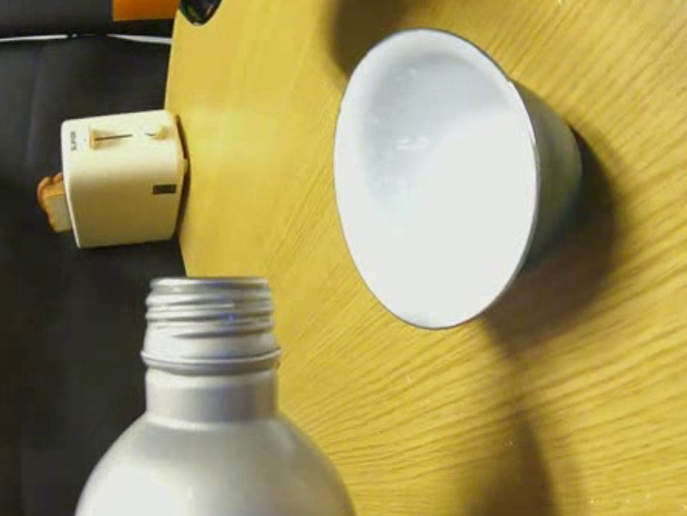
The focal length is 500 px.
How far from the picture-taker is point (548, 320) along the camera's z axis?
0.15 m

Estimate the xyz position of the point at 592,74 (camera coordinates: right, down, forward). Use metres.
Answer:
(0.073, -0.058, 0.118)

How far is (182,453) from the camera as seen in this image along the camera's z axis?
0.08 metres

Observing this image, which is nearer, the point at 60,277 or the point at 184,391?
the point at 184,391

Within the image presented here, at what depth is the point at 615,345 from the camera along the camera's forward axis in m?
0.12

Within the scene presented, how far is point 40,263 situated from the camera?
550 mm

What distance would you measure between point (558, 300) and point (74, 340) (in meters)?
0.55

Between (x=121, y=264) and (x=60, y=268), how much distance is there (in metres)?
0.09

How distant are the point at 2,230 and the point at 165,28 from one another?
42.7cm

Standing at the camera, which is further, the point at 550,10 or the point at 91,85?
the point at 91,85

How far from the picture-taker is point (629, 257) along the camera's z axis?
0.12 metres

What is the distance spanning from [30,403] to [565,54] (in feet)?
1.89

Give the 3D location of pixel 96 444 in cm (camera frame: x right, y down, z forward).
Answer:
(-26.4, 23.3, 45.5)

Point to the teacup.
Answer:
[450,176]

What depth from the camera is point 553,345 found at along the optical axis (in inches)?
5.75

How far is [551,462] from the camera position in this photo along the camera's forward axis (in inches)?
5.60

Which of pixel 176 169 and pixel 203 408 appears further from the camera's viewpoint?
pixel 176 169

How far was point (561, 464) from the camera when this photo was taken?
13.8 cm
